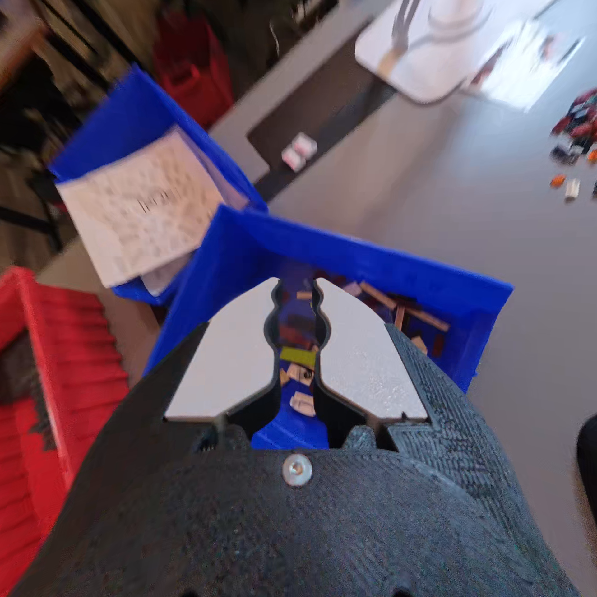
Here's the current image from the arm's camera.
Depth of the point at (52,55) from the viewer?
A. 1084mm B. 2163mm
B. 2163mm
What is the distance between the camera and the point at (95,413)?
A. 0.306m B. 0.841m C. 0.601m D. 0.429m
A. 0.306m
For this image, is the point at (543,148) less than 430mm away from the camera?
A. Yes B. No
A. Yes
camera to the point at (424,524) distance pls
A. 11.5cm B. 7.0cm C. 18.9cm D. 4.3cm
D. 4.3cm
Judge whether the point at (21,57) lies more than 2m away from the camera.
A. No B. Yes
A. No
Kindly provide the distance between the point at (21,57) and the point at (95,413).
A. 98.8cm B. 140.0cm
B. 140.0cm
